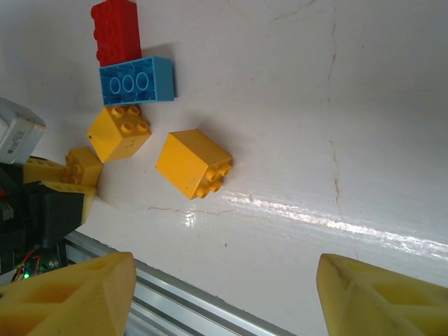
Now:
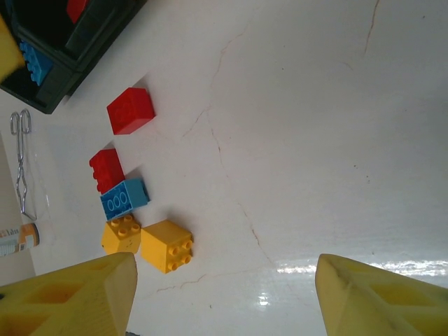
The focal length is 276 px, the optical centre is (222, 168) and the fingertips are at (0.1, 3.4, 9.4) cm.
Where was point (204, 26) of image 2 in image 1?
out of view
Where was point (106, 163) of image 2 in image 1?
[122, 22]
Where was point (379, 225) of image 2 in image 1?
out of view
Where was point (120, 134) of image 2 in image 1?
out of view
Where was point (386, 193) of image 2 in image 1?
out of view
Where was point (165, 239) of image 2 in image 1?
[205, 158]
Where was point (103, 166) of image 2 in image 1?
[115, 25]
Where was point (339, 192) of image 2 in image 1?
out of view
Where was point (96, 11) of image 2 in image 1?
out of view
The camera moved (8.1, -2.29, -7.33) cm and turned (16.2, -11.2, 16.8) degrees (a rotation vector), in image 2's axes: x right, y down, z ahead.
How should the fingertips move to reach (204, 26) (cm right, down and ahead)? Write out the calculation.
Match in image 1: out of view, so can't triangulate
Depth by eye ≈ 21.9 cm
Right of the camera = (x - centre x) · depth / focal length = (204 - 222) · 21.9 / 276 = -1.4 cm
Down from the camera = (y - centre y) · depth / focal length = (26 - 168) · 21.9 / 276 = -11.3 cm
From the fingertips = (right, down, depth) - fingertips = (-1.4, -11.3, 21.9) - (0.1, 3.4, 9.4) = (-1.5, -14.7, 12.5) cm
If I closed now, would that point be between the fingertips? no
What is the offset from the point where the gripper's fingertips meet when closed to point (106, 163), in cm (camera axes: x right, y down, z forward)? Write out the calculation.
Match in image 1: (122, 22)
Lens distortion: small
With the camera's turn undone = (122, 22) rotated by (-16.2, 11.2, -16.8) degrees = (163, 137)
Disparity in x = 163 - 106 = 57 px
Pixels from centre = 163 - 222 = -59 px
Depth = (focal length · move right - pixels from centre · move ahead) / disparity = (276 · 8.1 - (-59) · (-7.33)) / 57 = (2235.6 - 432.47) / 57 = 1803.13 / 57 = 31.6 cm
Right of the camera = (x - centre x) · depth / focal length = (106 - 222) · 31.6 / 276 = -13.3 cm
Down from the camera = (y - centre y) · depth / focal length = (163 - 168) · 31.6 / 276 = -0.6 cm
From the fingertips = (right, down, depth) - fingertips = (-13.3, -0.6, 31.6) - (0.1, 3.4, 9.4) = (-13.4, -4.0, 22.2) cm
If I closed now, would that point be between the fingertips? no
